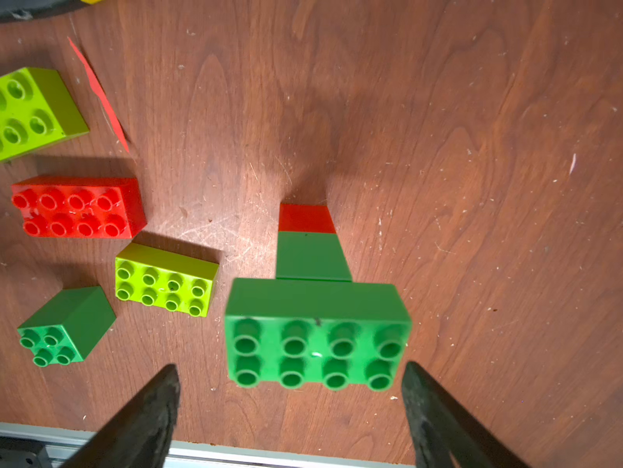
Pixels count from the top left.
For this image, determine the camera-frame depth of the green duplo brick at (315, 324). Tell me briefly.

8.2 cm or so.

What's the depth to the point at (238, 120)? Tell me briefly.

14.9 cm, roughly.

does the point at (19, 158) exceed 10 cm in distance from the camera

Yes

